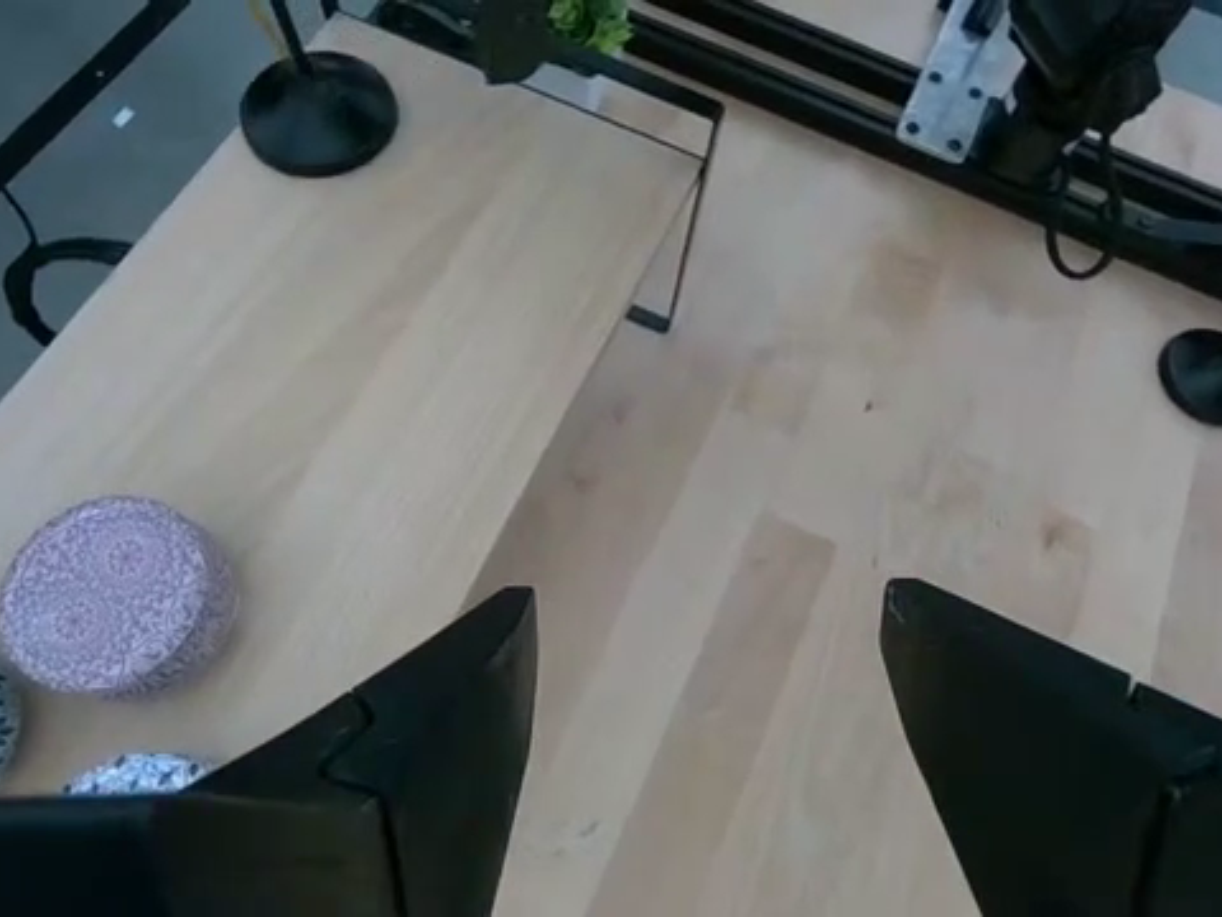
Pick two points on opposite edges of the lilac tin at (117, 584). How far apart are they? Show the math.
True span ≈ 6.3 cm
Endpoints: (117, 495), (117, 696)
Apparent span = 696 - 495 = 201 px
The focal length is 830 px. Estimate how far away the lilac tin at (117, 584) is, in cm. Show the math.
Distance = focal length · true span / apparent span = 830 · 6.3 / 201 = 26.0 cm
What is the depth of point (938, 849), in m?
0.42
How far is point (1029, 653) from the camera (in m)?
0.08
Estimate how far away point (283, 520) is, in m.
0.30
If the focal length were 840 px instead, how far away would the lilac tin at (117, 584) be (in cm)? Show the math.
Distance = focal length · true span / apparent span = 840 · 6.3 / 201 = 26.3 cm
